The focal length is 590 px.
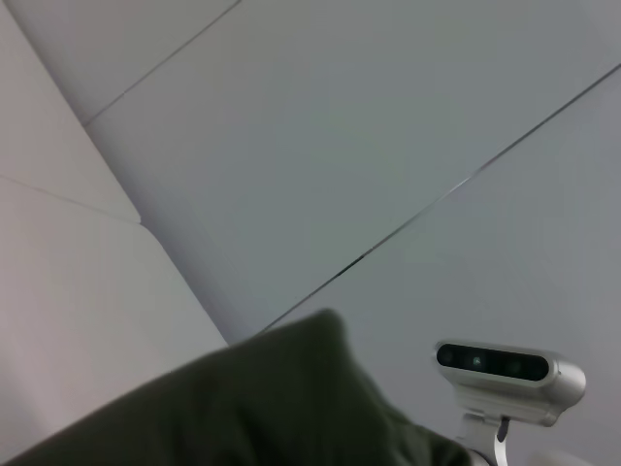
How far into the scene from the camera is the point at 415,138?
78.3cm

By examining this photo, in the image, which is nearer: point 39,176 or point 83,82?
point 39,176

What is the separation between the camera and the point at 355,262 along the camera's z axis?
0.775 metres

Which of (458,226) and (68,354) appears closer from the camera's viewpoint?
(68,354)

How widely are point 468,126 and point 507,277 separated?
201 mm

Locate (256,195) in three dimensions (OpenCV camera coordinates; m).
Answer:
(-0.065, -0.057, 0.809)

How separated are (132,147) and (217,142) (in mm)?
125

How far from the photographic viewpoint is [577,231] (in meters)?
0.739

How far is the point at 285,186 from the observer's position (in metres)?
0.805

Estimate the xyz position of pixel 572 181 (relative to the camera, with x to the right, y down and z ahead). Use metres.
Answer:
(0.336, -0.070, 0.746)

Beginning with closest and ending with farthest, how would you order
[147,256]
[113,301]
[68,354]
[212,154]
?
[68,354] < [113,301] < [147,256] < [212,154]

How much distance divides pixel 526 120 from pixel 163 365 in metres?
0.539

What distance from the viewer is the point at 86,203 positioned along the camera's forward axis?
0.640 m

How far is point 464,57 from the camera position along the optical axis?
2.569ft

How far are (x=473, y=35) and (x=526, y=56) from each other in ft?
0.242

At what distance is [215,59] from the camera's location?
83.9 cm

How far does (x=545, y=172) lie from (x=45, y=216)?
22.94 inches

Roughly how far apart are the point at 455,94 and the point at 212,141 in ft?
1.096

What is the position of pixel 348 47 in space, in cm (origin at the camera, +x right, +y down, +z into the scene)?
(6.1, -25.9, 81.0)

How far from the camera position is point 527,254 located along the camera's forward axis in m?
0.745

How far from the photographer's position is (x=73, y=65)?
0.871 meters

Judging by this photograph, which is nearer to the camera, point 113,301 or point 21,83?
point 113,301

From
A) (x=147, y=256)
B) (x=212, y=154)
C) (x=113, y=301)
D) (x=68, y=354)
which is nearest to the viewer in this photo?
(x=68, y=354)
